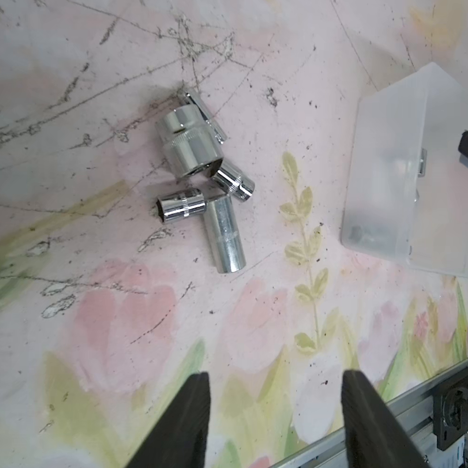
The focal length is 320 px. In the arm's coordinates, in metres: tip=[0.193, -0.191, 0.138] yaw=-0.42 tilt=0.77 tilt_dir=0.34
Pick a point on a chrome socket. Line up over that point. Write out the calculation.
Chrome socket: pixel (183, 204)
Where the gripper would land: (160, 305)
Error right in the picture ≈ 0.007 m
Error up in the picture ≈ 0.058 m
Picture right, in the arm's axes = (cos(yaw), sin(yaw)) = (cos(-0.42), sin(-0.42)) = (0.913, -0.408)
Picture up, in the arm's axes = (-sin(yaw), cos(yaw)) = (0.408, 0.913)
Move = error right · picture right + error up · picture up = 0.007 · (0.913, -0.408) + 0.058 · (0.408, 0.913) = (0.030, 0.050) m
New position = tip + move = (0.193, -0.191) + (0.030, 0.050) = (0.223, -0.141) m
Distance to move = √(0.030² + 0.050²) = 0.058 m
Already lined up (within 0.02 m)? 0.058 ≥ 0.02, so no
